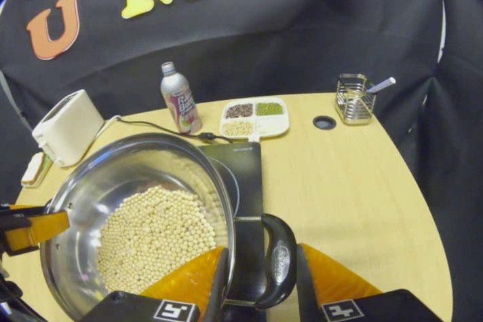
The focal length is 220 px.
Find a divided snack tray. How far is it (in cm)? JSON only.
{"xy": [256, 126], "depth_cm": 46.4}
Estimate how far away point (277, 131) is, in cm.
44.2
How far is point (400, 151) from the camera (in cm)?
81.3
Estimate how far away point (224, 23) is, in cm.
48.9
